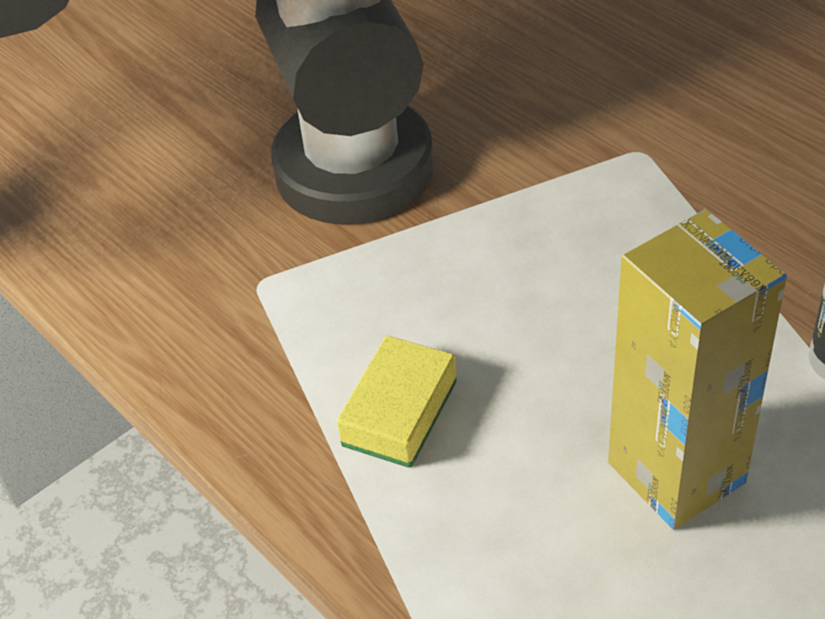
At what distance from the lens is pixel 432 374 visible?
993 mm

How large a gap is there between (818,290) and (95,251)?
1.931 ft

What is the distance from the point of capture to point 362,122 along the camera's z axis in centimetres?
108.1

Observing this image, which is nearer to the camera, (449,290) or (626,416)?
(626,416)

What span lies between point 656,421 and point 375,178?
1.204 feet

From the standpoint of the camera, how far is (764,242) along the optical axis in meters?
1.10

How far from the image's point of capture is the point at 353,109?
1068mm

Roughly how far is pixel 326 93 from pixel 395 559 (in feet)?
1.18

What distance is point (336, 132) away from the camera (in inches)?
42.47

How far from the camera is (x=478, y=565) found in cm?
92.0

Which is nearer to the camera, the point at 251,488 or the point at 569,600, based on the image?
the point at 569,600

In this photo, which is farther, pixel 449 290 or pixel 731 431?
pixel 449 290

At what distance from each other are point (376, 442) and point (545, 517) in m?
0.13

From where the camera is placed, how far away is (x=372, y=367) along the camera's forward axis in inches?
39.40

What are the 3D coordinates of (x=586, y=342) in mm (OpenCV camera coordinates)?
(133, 25, 1045)

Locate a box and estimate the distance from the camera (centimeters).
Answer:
(691, 364), 80.1 centimeters

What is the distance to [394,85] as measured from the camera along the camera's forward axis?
1065 millimetres

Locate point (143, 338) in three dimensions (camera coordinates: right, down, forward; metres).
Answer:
(-0.212, 0.023, 1.079)
